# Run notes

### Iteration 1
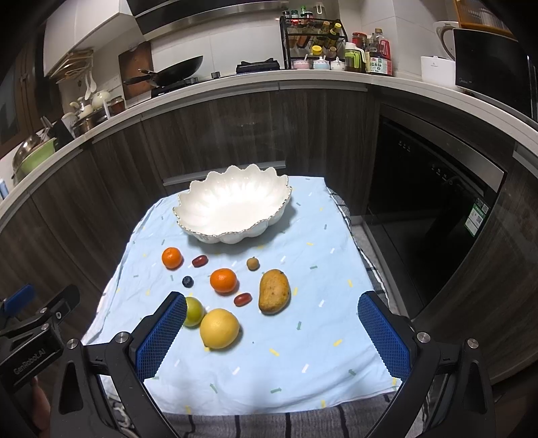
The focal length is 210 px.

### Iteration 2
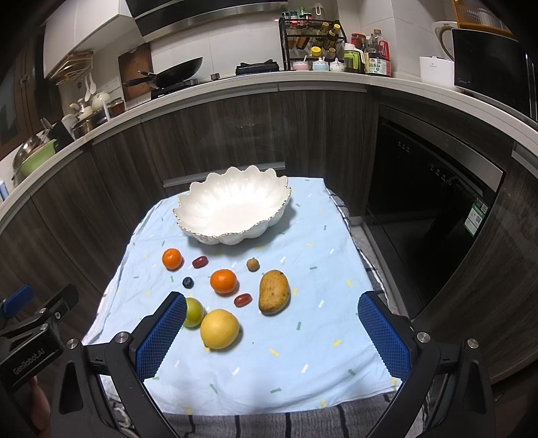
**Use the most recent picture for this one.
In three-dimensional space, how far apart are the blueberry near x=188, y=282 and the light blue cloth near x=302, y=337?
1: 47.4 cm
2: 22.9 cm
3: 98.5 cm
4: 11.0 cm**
2: 22.9 cm

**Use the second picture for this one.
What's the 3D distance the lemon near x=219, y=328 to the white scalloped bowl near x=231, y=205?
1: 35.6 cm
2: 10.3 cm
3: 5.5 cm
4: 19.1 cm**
1: 35.6 cm

